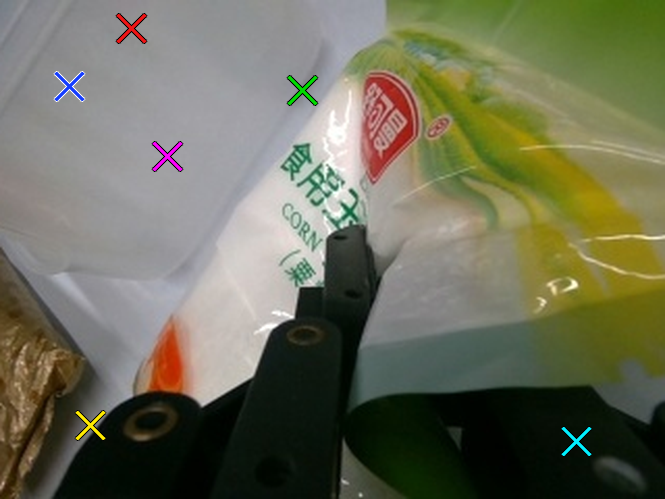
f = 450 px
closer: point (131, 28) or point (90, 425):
point (131, 28)
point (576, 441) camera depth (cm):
5.2
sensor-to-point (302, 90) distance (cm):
18.5
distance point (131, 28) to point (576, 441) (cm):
12.9
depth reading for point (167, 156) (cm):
14.7
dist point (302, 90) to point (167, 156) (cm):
6.6
